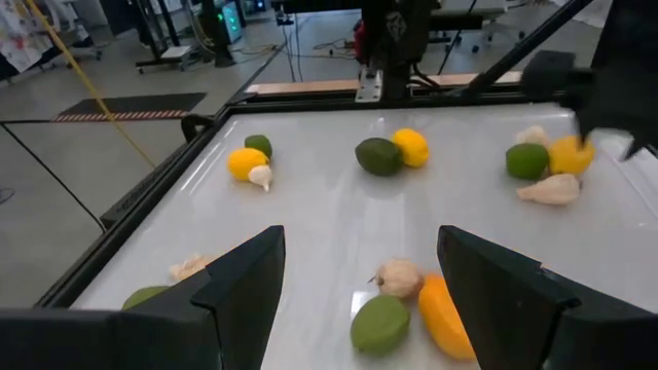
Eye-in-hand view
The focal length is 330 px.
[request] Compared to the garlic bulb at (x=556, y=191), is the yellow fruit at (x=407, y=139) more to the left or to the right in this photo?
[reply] left
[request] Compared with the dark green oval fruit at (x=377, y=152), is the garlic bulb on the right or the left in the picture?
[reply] right
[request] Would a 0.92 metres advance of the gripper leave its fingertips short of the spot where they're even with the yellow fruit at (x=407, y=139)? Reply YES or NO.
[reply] NO
